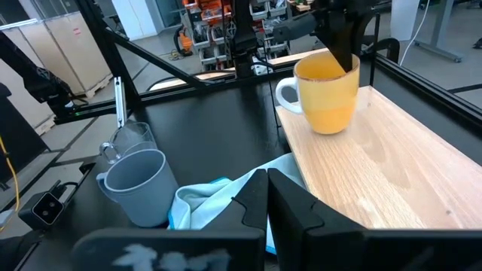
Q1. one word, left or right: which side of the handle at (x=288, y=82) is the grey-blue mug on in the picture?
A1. Left.

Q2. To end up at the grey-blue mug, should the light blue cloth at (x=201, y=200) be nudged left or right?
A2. Left.

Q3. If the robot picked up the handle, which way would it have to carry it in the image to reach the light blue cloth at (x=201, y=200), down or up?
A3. Down.

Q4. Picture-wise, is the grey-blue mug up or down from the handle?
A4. Down.

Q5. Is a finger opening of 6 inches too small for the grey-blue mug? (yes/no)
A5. No.

